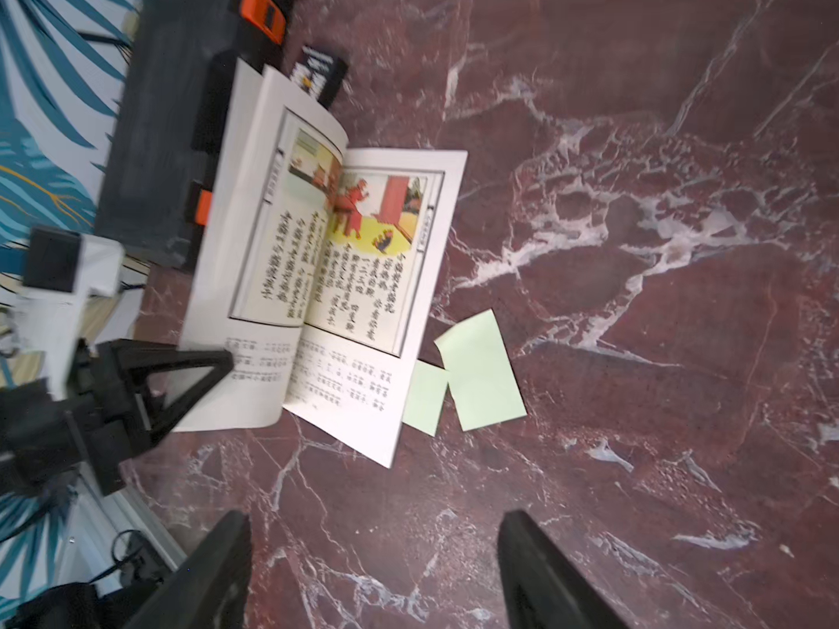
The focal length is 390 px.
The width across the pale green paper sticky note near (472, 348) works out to 5.0 cm.
